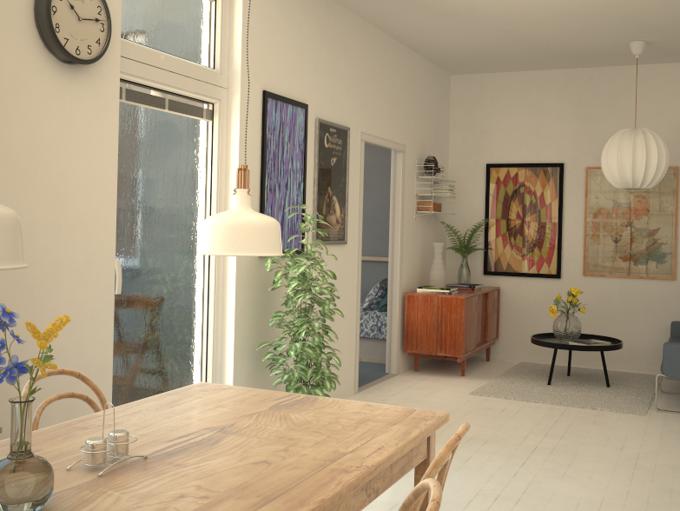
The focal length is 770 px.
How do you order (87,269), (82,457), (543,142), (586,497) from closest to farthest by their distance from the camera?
(82,457) → (87,269) → (586,497) → (543,142)

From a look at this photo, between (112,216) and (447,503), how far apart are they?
2.05m

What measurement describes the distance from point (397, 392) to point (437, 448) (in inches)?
60.6

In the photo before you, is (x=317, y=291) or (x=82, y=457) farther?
(x=317, y=291)

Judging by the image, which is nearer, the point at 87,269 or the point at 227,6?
the point at 87,269

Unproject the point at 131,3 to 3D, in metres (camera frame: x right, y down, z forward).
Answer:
(-1.01, -1.22, 3.74)

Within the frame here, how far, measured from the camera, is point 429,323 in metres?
6.73

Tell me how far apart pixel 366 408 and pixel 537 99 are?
589 cm

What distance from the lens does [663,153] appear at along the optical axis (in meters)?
6.10

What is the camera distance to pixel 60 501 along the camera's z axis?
1.54 m

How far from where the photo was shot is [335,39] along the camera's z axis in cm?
547

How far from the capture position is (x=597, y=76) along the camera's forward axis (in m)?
7.28

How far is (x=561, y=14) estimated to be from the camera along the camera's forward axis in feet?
18.1

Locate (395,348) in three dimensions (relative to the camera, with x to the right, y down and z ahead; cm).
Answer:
(49, 82, 680)

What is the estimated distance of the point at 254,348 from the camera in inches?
183

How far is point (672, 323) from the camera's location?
683cm

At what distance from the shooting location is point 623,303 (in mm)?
7238

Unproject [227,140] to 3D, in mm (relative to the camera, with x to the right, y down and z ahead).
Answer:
(-649, -664, 4451)

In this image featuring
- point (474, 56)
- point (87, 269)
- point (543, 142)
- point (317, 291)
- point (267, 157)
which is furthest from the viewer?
point (543, 142)

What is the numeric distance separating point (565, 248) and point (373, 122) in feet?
8.39

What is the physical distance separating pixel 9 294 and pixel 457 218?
18.1ft

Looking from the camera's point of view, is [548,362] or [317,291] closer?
[317,291]

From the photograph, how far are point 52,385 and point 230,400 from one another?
47.1 inches
